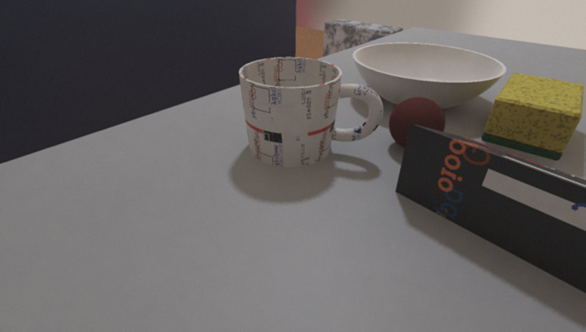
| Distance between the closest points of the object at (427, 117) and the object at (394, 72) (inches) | 1.1 in |
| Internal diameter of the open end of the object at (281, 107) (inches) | 2.8 in |
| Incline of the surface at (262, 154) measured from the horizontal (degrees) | 85 deg |
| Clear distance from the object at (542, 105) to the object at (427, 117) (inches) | 1.8 in |
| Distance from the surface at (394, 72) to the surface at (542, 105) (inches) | 7.1 in |
